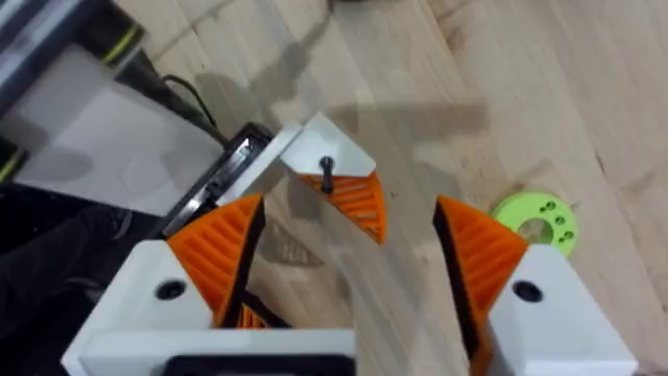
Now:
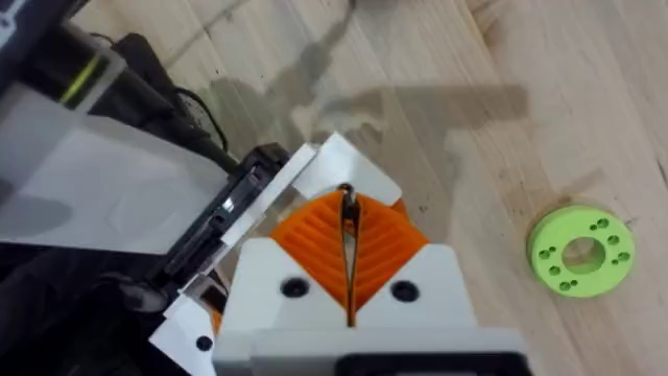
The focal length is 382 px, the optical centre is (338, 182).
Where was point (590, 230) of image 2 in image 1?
[540, 212]
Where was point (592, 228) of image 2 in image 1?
[541, 210]
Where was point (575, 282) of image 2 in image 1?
hidden
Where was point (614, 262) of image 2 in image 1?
[561, 240]
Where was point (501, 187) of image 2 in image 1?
[463, 175]
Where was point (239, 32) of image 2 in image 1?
[225, 31]
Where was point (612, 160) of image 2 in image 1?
[557, 151]
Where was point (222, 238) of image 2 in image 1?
[217, 202]
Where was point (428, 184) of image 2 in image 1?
[399, 173]
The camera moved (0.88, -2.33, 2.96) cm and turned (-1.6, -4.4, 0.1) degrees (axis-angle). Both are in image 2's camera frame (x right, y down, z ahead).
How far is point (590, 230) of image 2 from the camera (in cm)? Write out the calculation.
Same point in image 1: (540, 212)
Lens distortion: small
Without the rotation = (540, 212) rotated by (1.6, 4.4, -0.1) degrees = (579, 202)
Disparity in y = 202 − 230 = -28 px
Pixels from centre = 202 − 182 = 20 px
Depth = (focal length × move down − pixels from centre × move ahead) / disparity = (382 × (-2.33) − 20 × 2.96) / (-28) = (-890.06 − 59.2) / (-28) = -949.26 / (-28) = 33.9 cm
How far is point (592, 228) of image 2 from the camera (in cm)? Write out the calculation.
Same point in image 1: (541, 210)
Lens distortion: small
Without the rotation = (541, 210) rotated by (1.6, 4.4, -0.1) degrees = (580, 200)
Disparity in y = 200 − 228 = -28 px
Pixels from centre = 200 − 182 = 18 px
Depth = (focal length × move down − pixels from centre × move ahead) / disparity = (382 × (-2.33) − 18 × 2.96) / (-28) = (-890.06 − 53.28) / (-28) = -943.34 / (-28) = 33.7 cm
